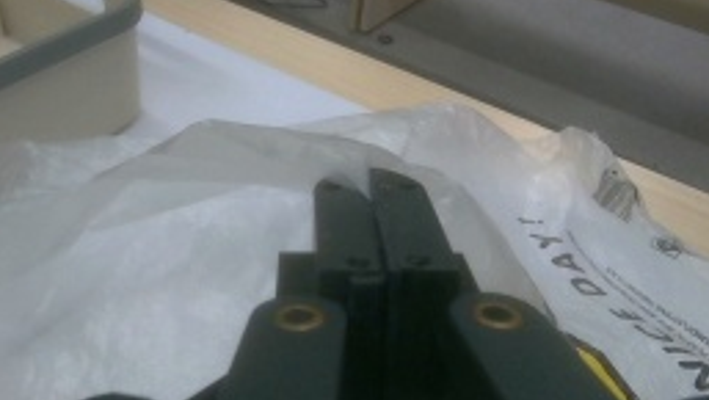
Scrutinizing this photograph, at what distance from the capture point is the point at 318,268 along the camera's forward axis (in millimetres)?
82

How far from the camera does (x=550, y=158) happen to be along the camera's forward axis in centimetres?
35.3

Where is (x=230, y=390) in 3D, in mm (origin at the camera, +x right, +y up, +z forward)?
(-12, -19, 59)

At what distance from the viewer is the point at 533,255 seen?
0.308 m

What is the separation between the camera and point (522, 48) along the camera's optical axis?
1.965m

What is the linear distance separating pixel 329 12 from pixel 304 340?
2023mm

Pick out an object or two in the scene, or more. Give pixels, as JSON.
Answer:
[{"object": "bag", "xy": [70, 263]}]

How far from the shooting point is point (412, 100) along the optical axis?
49.0 cm

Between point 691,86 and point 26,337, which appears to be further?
point 691,86

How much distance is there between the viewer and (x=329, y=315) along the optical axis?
7.2 centimetres

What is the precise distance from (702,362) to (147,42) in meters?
0.422

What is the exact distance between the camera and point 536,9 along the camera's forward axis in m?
2.189

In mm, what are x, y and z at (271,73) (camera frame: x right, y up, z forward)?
(-65, 99, 461)

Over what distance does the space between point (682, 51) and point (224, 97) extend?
6.868 ft

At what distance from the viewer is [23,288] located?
0.887 ft

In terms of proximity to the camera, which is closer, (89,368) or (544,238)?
(89,368)

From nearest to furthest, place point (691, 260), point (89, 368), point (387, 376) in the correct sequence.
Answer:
point (387, 376), point (89, 368), point (691, 260)
